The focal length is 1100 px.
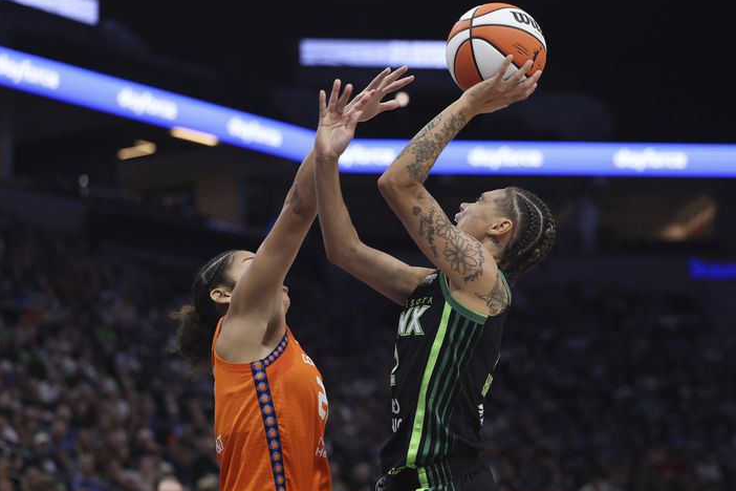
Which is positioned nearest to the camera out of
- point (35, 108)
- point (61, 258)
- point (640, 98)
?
point (61, 258)

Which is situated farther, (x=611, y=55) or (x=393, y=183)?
(x=611, y=55)

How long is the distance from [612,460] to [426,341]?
56.8 feet

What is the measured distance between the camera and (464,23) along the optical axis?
13.9ft

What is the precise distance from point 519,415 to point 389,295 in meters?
18.0

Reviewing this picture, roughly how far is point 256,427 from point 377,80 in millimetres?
1263

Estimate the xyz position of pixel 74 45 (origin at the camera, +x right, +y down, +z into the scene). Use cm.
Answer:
(-540, -368, 2037)

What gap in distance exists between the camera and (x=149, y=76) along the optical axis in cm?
2155

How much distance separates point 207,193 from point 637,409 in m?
12.0

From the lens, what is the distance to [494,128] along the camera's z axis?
2582 centimetres

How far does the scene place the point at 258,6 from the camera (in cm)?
2781

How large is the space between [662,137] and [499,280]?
23522 mm

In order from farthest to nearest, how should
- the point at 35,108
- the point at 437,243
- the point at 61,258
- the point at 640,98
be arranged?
1. the point at 640,98
2. the point at 35,108
3. the point at 61,258
4. the point at 437,243

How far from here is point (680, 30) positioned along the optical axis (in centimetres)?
2911

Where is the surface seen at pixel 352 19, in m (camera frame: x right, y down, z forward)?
(-0.39, -5.81, 28.46)

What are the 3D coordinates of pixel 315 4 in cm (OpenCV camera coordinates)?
(-133, -603, 2774)

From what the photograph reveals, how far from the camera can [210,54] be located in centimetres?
2466

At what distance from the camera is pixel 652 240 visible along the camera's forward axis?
97.7 feet

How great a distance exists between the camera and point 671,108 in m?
29.6

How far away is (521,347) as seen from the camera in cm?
2438

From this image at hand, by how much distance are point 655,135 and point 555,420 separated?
8.15 m

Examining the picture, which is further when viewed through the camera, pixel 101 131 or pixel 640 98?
pixel 640 98
